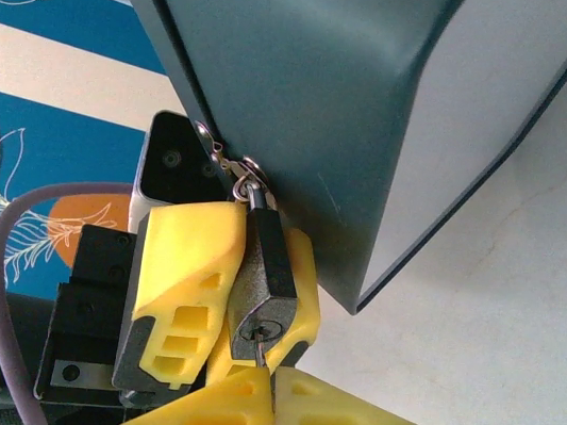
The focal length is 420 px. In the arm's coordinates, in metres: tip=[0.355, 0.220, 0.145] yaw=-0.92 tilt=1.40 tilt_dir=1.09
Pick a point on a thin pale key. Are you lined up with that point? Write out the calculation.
Thin pale key: at (261, 352)
Spot straight below the gripper: right of the picture
Error right in the picture ≈ -0.012 m
Error up in the picture ≈ 0.013 m
Picture right, in the arm's axes = (cos(yaw), sin(yaw)) = (cos(-0.92), sin(-0.92)) = (0.606, -0.796)
Picture up, in the arm's axes = (-sin(yaw), cos(yaw)) = (0.796, 0.606)
Move = error right × picture right + error up × picture up = -0.012 × (0.606, -0.796) + 0.013 × (0.796, 0.606) = (0.003, 0.017) m
Goal = tip + move = (0.355, 0.220) + (0.003, 0.017) = (0.358, 0.237) m
Length of the move = √(0.003² + 0.017²) = 0.017 m
Lined up (within 0.02 m)? 0.017 < 0.02, so yes
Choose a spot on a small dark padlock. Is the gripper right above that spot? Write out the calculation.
Small dark padlock: at (267, 288)
Spot straight below the gripper: right of the picture
Error right in the picture ≈ 0.012 m (as if seen from straight overhead; perspective puts the point's pixel left of the landing spot)
Error up in the picture ≈ 0.019 m
Picture right, in the arm's axes = (cos(yaw), sin(yaw)) = (cos(-0.92), sin(-0.92)) = (0.606, -0.796)
Picture up, in the arm's axes = (-sin(yaw), cos(yaw)) = (0.796, 0.606)
Move = error right × picture right + error up × picture up = 0.012 × (0.606, -0.796) + 0.019 × (0.796, 0.606) = (0.022, 0.002) m
Goal = tip + move = (0.355, 0.220) + (0.022, 0.002) = (0.377, 0.222) m
Length of the move = √(0.022² + 0.002²) = 0.022 m
Lined up (within 0.02 m)? 0.022 ≥ 0.02, so no
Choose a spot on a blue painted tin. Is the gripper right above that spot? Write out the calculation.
Blue painted tin: at (354, 112)
Spot straight below the gripper: right of the picture
Error right in the picture ≈ 0.052 m (as if seen from straight overhead; perspective puts the point's pixel left of the landing spot)
Error up in the picture ≈ 0.033 m
Picture right, in the arm's axes = (cos(yaw), sin(yaw)) = (cos(-0.92), sin(-0.92)) = (0.606, -0.796)
Picture up, in the arm's axes = (-sin(yaw), cos(yaw)) = (0.796, 0.606)
Move = error right × picture right + error up × picture up = 0.052 × (0.606, -0.796) + 0.033 × (0.796, 0.606) = (0.058, -0.021) m
Goal = tip + move = (0.355, 0.220) + (0.058, -0.021) = (0.413, 0.199) m
Length of the move = √(0.058² + (-0.021)²) = 0.062 m
Lined up (within 0.02 m)? 0.062 ≥ 0.02, so no
